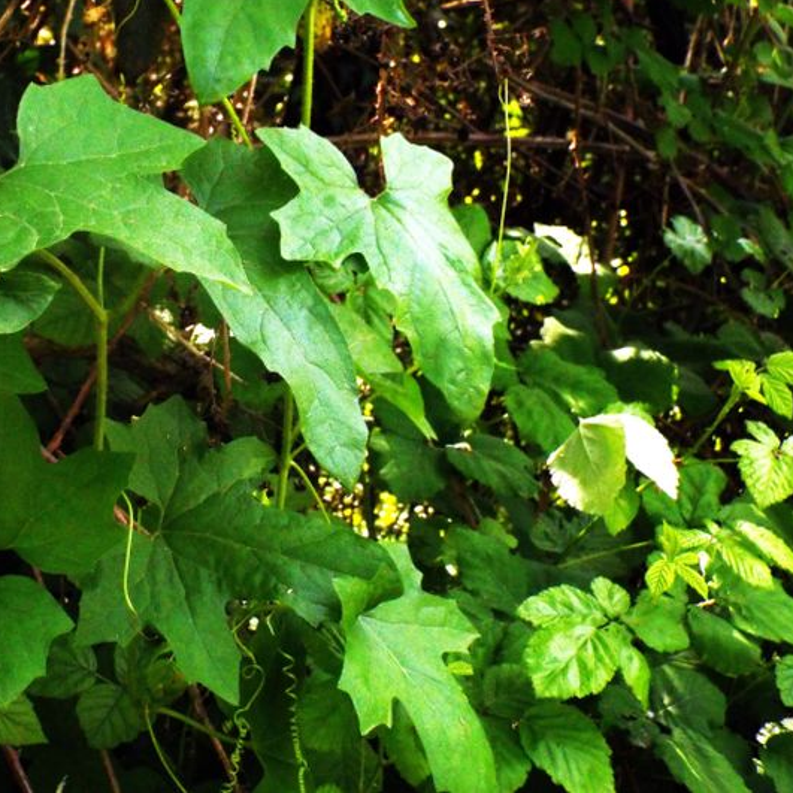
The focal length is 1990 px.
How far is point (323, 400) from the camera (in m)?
0.512
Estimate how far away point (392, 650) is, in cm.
54.7
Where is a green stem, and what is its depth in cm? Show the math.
Position in the image: (97, 332)
Edges: (44, 248), (102, 448)
Span in pixels = √((102 − 44)² + (448 − 248)²) = 208 px
Real span ≈ 5.5 cm
Depth = focal length × real span ÷ span in pixels = 1990 × 5.5 ÷ 208 = 52.6 cm
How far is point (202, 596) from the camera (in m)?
0.545
